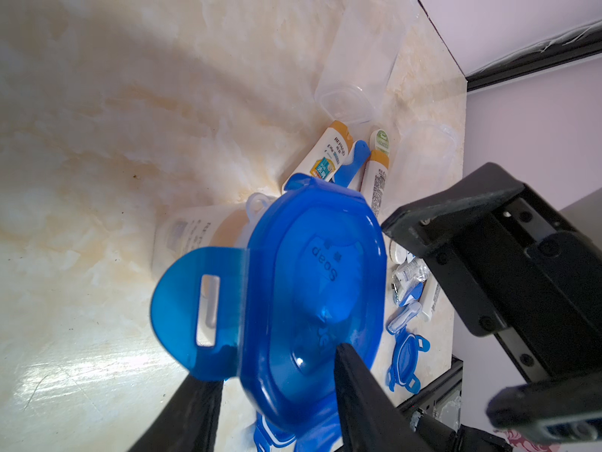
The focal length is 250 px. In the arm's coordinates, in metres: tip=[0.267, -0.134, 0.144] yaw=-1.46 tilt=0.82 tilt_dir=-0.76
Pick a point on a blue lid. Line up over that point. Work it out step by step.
Blue lid: at (310, 298)
Going straight down, the gripper lands at: (276, 359)
Gap right in the image ≈ 0.008 m
Gap up in the image ≈ 0.022 m
Image right, in the arm's axes = (cos(yaw), sin(yaw)) = (cos(-1.46), sin(-1.46)) = (0.111, -0.994)
Image up, in the arm's axes = (-sin(yaw), cos(yaw)) = (0.994, 0.111)
Move = gap right × image right + gap up × image up = 0.008 × (0.111, -0.994) + 0.022 × (0.994, 0.111) = (0.023, -0.006) m
Goal = tip + move = (0.267, -0.134) + (0.023, -0.006) = (0.290, -0.140) m
Distance to move = √(0.023² + (-0.006)²) = 0.024 m
Lined up already (within 0.02 m)? 0.024 ≥ 0.02, so no
